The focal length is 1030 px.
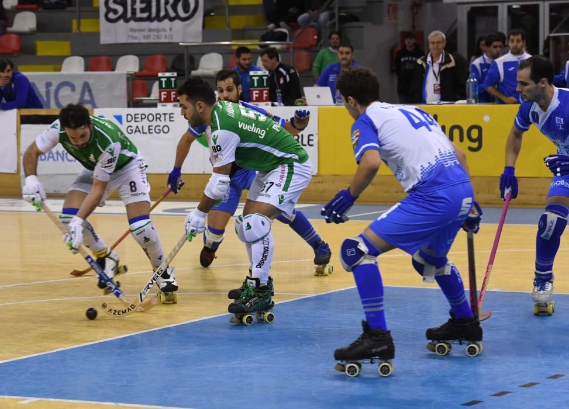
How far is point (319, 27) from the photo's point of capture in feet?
70.2

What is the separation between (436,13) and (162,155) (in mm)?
8209

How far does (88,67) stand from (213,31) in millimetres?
3107

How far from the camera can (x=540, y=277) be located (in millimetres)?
8344

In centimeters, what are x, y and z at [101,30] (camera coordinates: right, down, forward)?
(-404, -384, 2273)

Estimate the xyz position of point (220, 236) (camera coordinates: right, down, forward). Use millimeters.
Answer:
(-660, 330, 10672)

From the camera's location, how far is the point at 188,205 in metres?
17.1

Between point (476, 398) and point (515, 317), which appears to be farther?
point (515, 317)

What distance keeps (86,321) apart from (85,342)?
83 centimetres

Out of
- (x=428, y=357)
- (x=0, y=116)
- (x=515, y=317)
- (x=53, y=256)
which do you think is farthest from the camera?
(x=0, y=116)

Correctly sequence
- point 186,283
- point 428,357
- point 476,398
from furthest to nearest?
point 186,283 → point 428,357 → point 476,398

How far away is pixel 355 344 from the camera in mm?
6371

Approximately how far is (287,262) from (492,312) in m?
3.40

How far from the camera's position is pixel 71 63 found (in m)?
23.1

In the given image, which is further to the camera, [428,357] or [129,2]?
[129,2]

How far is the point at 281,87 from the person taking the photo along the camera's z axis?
17.0 meters

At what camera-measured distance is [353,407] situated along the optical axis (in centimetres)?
566

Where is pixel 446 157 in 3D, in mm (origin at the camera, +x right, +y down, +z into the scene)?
(1024, -298, 6520)

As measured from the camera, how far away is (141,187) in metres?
9.33

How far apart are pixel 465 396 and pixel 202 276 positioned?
5.06 m

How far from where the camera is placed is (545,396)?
583cm

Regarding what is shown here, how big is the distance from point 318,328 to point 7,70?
11.6m

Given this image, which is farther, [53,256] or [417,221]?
[53,256]
